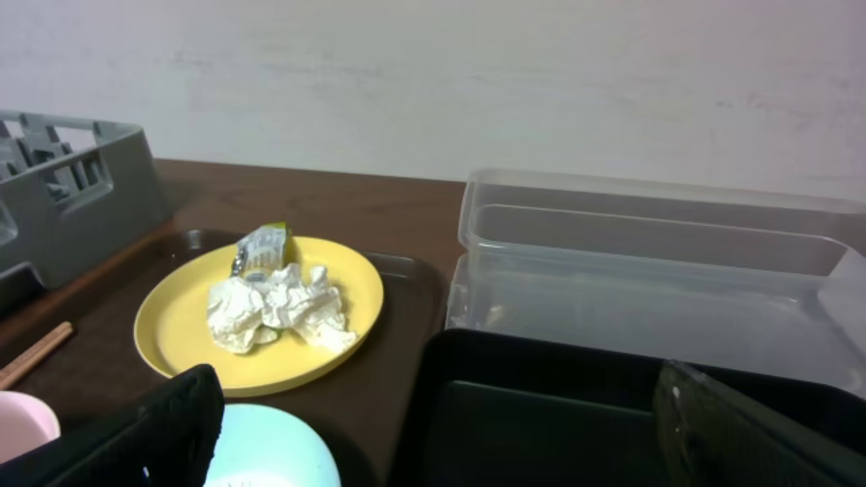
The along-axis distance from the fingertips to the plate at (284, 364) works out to 6.9 in.
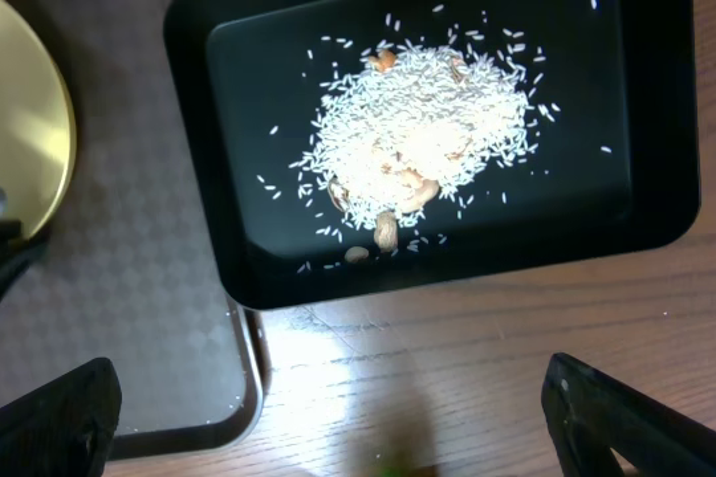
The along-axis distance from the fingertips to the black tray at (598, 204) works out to 7.3 in.
